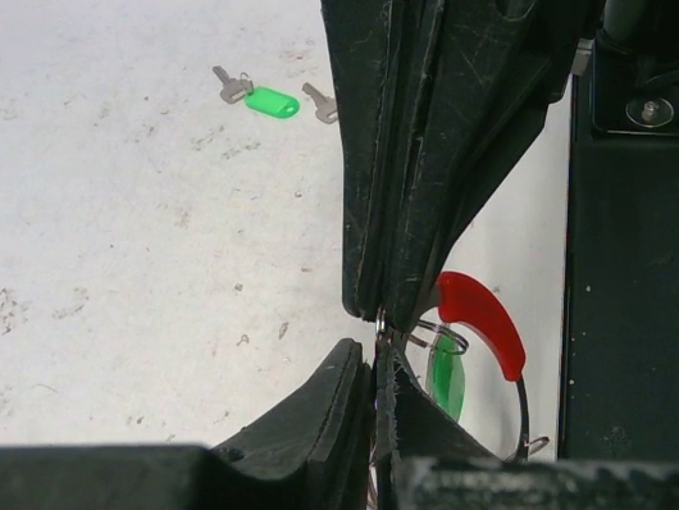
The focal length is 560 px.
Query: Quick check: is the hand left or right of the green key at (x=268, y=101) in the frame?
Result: Right.
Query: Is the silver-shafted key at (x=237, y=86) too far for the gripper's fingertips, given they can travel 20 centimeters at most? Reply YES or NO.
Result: YES.
